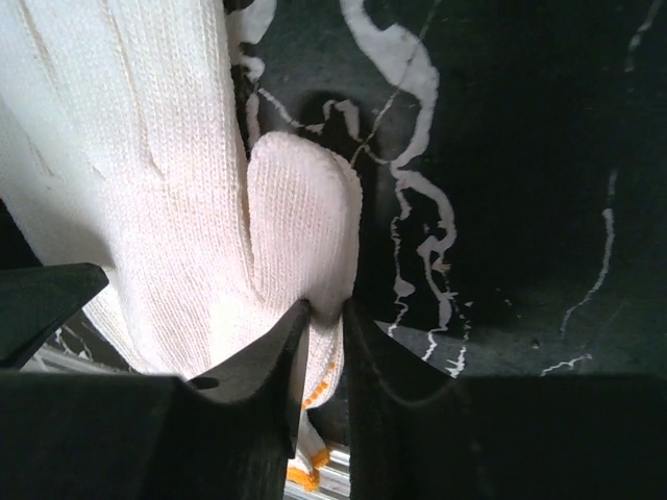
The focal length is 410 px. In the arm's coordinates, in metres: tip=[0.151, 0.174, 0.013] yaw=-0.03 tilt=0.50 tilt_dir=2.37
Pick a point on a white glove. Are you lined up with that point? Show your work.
White glove: at (126, 176)
Spot straight below the gripper: (327, 308)
Offset right in the picture ≈ -0.072 m
Offset up in the picture ≈ 0.044 m
Picture right, in the arm's axes = (cos(yaw), sin(yaw)) = (cos(-0.03), sin(-0.03)) = (1.000, -0.030)
Picture up, in the arm's axes = (-sin(yaw), cos(yaw)) = (0.030, 1.000)
Move = offset right × picture right + offset up × picture up = -0.072 × (1.000, -0.030) + 0.044 × (0.030, 1.000) = (-0.071, 0.046) m
Target = tip + move = (0.151, 0.174) + (-0.071, 0.046) = (0.080, 0.220) m
Length of the move = √((-0.071)² + 0.046²) = 0.085 m
Lined up (within 0.02 m)? 0.085 ≥ 0.02, so no
